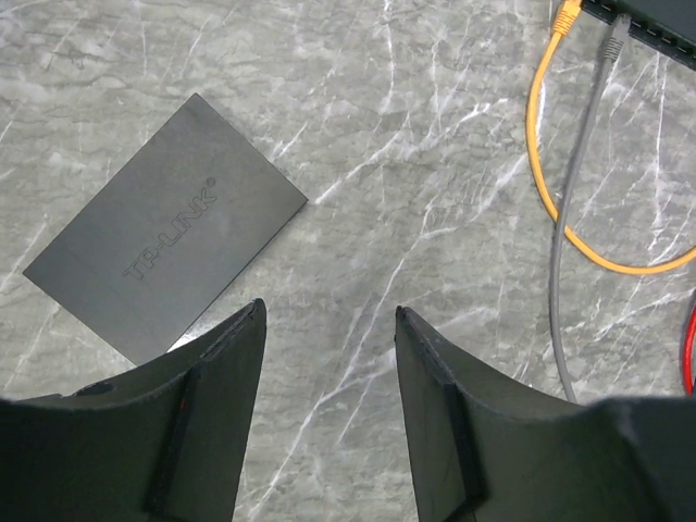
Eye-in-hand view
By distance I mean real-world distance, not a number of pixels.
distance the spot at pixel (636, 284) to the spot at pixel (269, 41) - 0.352 metres
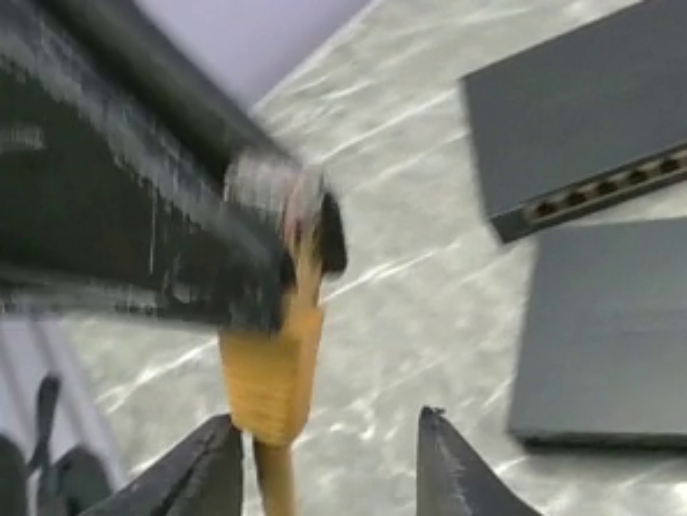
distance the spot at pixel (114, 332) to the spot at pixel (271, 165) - 0.460 metres
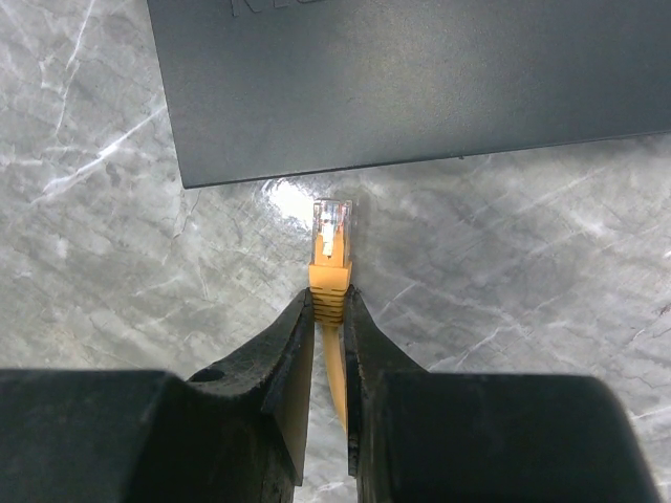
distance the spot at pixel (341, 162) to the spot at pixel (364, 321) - 0.044 metres
